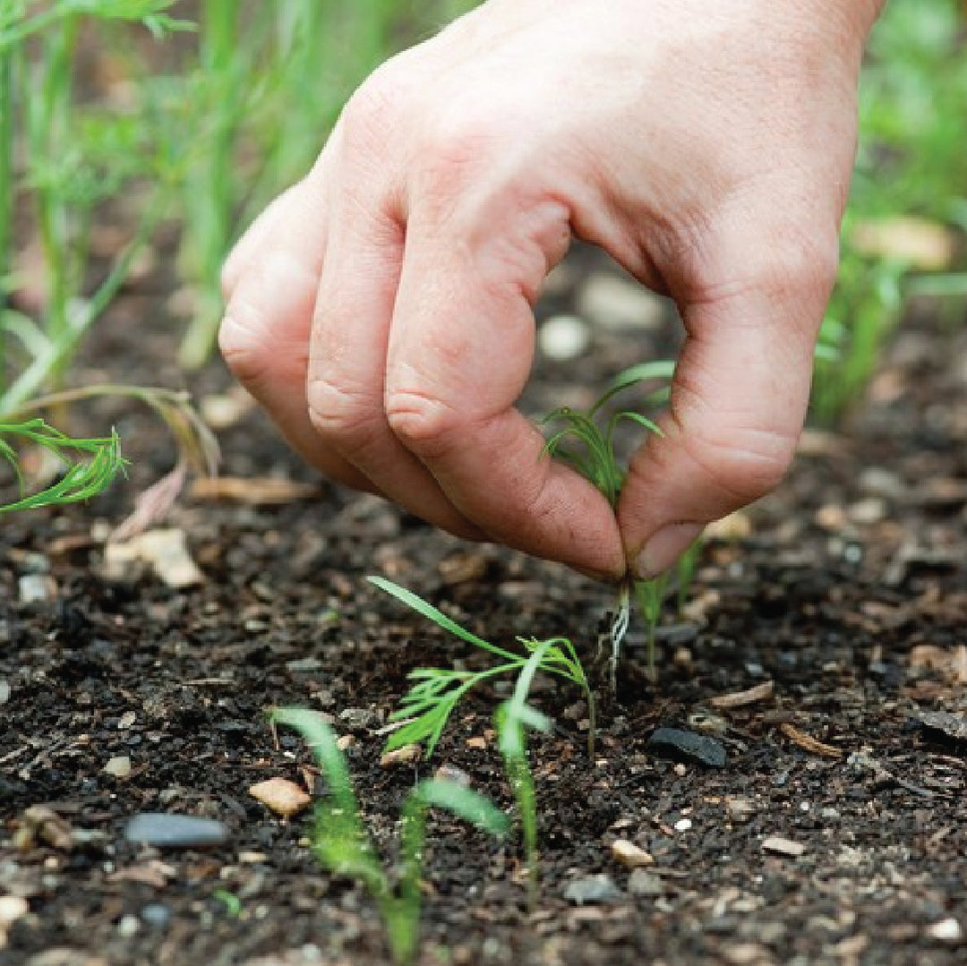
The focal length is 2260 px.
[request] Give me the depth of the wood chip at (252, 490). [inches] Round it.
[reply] around 19 in
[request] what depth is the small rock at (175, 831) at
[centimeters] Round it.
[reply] around 33 cm
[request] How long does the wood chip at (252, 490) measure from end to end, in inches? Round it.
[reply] around 1 in
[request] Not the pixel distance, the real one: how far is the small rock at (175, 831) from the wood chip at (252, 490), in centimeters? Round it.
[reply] around 16 cm
